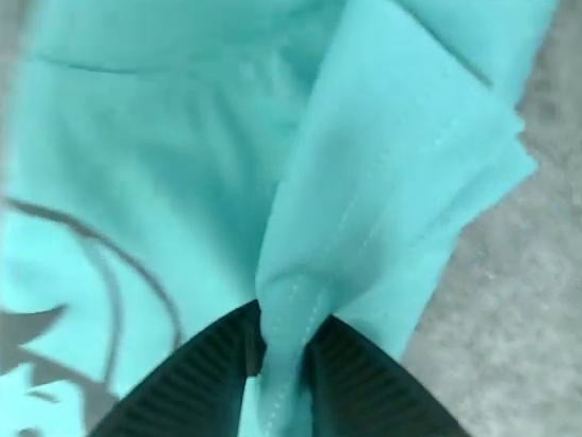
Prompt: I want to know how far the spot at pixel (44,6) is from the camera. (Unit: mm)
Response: 134 mm

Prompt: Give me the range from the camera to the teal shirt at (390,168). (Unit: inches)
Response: 4.3 in

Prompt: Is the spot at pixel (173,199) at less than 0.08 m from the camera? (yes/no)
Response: no

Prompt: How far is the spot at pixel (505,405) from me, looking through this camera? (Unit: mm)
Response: 160 mm

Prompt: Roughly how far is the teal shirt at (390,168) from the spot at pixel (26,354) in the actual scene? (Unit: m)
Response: 0.121 m

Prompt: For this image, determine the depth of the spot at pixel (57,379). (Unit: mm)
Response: 147 mm

